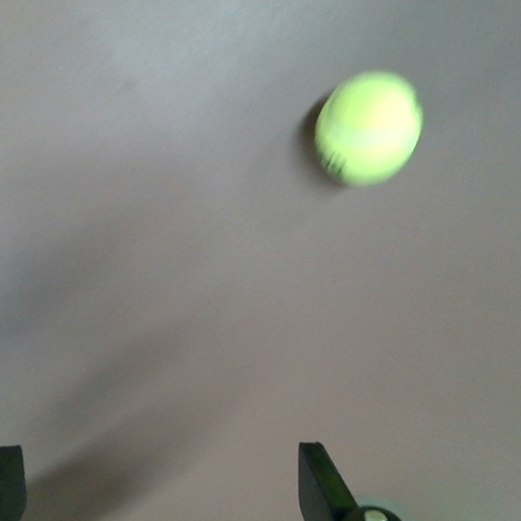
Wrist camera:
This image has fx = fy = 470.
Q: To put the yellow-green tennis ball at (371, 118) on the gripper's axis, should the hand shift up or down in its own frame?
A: up
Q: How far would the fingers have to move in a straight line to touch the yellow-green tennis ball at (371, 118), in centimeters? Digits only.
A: 24
